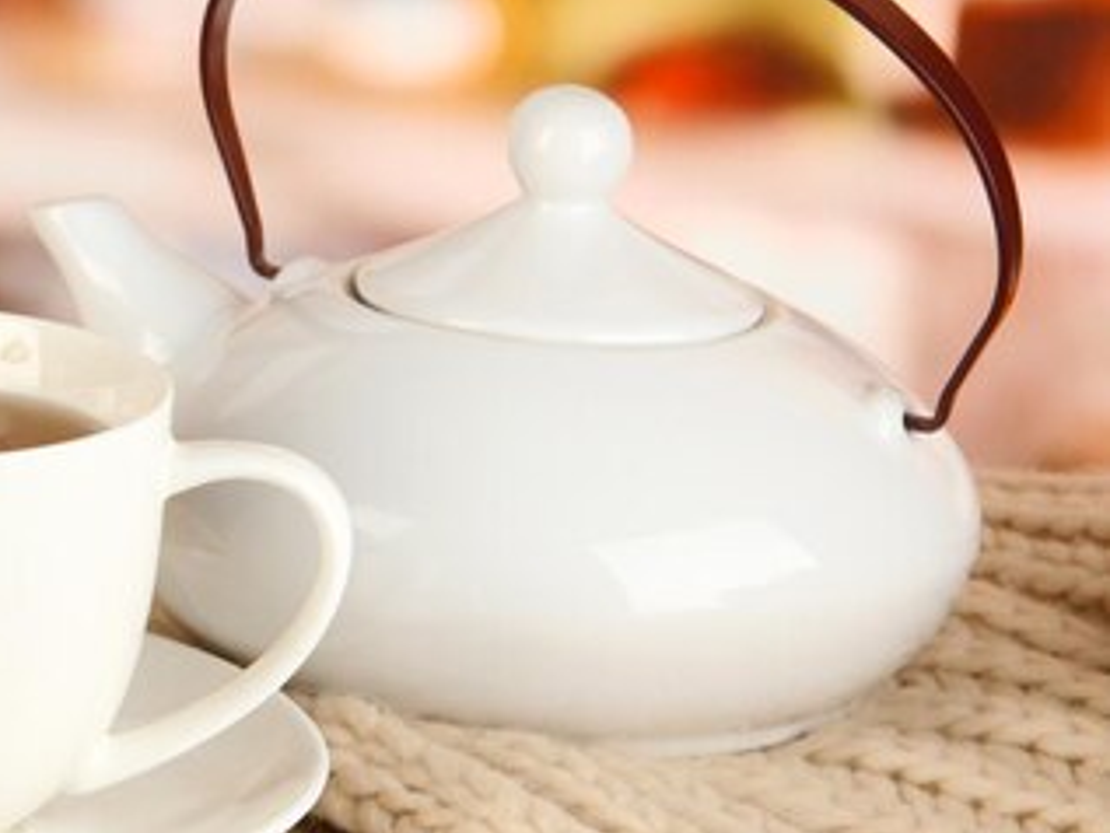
**Let me know the depth of the white teapot located at [562, 421]. A rough figure will do.**
Depth: 82 cm.

**Distance from pixel [1104, 516] to the teapot lid located at [562, 250]? A rough figure will do.**
Approximately 16 cm.

**Estimate depth: the teapot lid located at [562, 250]. A rough figure will do.**
About 84 cm.

**Camera-to-pixel [1104, 516] range? A rough figure will do.**
93 cm.

**Calculate the distance from the white teapot located at [562, 421] to pixel [971, 743]. A rough figure will do.**
Roughly 11 cm.

**Along the viewing direction, how far away is pixel [519, 302]? A rough figure will do.**
Close to 83 cm.

**Guess how far pixel [463, 677] is from the lens. A rough figure will do.**
That's 82 cm.

**Find the depth of pixel [971, 743]. A rough figure will do.**
Looks like 85 cm.

